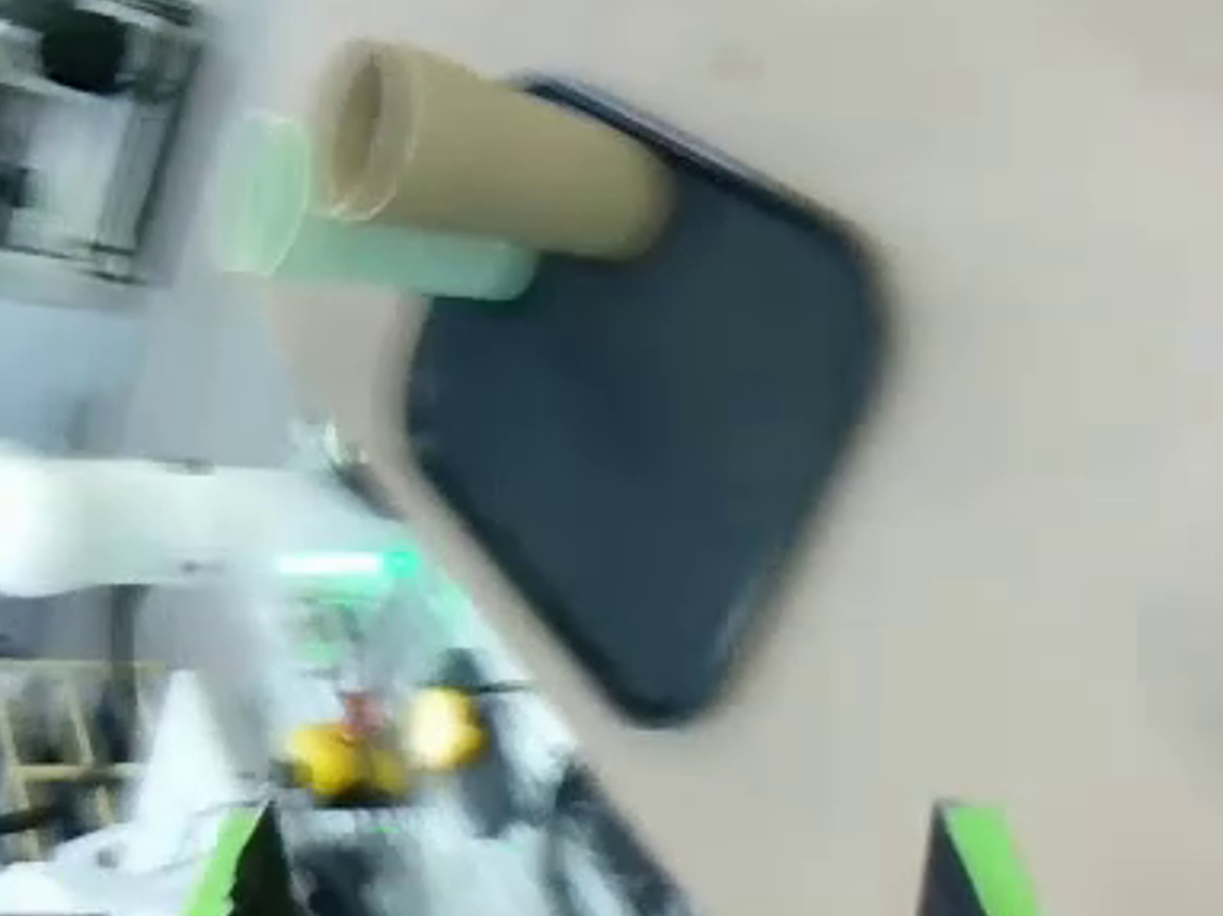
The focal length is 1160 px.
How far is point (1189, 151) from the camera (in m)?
0.362
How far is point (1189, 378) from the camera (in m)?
0.364
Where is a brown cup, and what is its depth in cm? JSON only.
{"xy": [429, 148], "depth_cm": 47.3}
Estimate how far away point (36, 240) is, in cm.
402.5
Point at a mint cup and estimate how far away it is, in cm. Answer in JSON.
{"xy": [279, 234], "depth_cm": 56.4}
